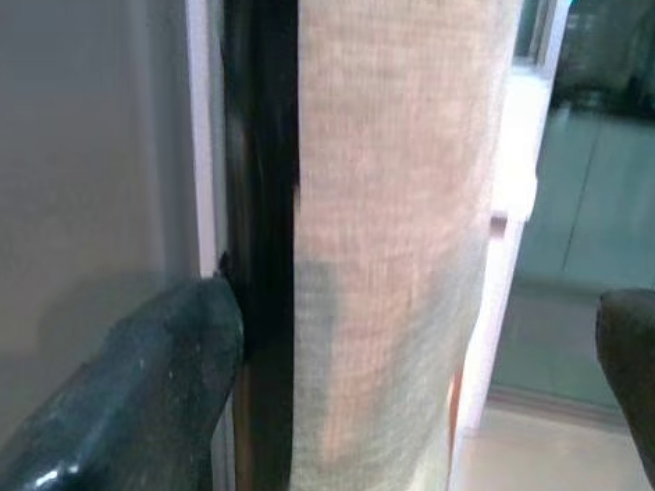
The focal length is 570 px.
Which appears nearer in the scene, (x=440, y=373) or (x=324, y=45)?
(x=324, y=45)

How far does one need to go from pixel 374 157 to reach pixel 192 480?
53 mm

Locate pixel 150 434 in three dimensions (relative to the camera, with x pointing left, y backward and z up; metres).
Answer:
(0.020, -0.068, -0.022)

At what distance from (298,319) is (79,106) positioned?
0.048m

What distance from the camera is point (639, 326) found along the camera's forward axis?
0.273 ft

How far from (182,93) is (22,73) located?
2.4cm

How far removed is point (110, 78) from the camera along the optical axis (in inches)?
3.53

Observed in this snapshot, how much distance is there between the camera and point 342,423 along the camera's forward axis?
100 mm

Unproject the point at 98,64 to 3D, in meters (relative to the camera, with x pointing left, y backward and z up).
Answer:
(0.035, -0.089, 0.027)

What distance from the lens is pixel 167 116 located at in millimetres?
92

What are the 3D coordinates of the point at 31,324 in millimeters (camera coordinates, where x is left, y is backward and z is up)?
(57, -113, -15)

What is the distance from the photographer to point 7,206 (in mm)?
102

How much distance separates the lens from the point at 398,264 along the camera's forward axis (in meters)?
0.091

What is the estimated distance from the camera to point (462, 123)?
0.089 meters

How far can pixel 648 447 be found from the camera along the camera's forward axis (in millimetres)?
81

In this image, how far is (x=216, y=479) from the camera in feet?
0.387

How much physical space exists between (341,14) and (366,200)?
26 mm

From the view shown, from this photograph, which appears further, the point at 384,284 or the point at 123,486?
the point at 384,284

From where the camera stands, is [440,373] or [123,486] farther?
[440,373]

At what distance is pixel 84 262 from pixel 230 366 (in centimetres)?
3.4
